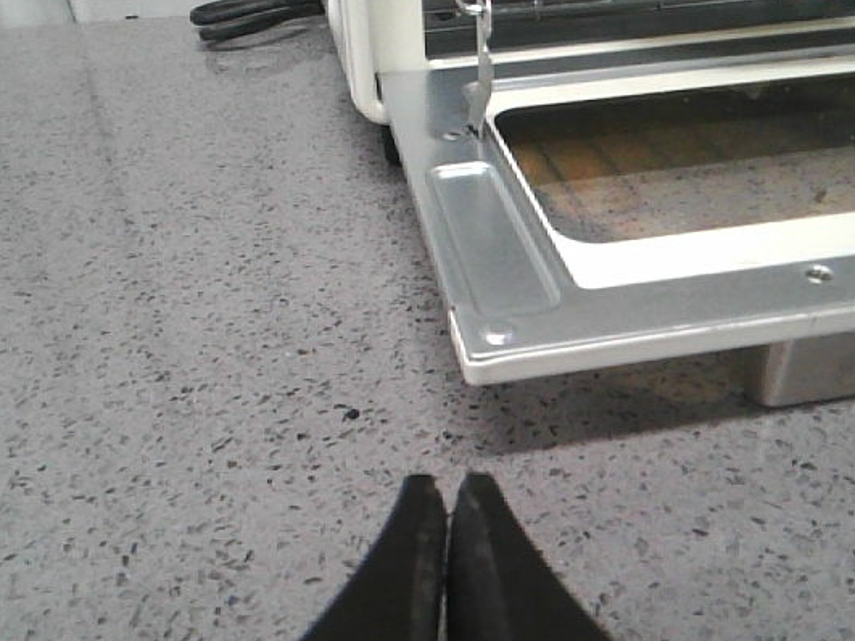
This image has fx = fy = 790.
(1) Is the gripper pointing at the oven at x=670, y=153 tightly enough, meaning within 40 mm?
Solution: No
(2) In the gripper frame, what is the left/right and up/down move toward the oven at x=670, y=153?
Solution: 86 mm to the right; 21 mm up
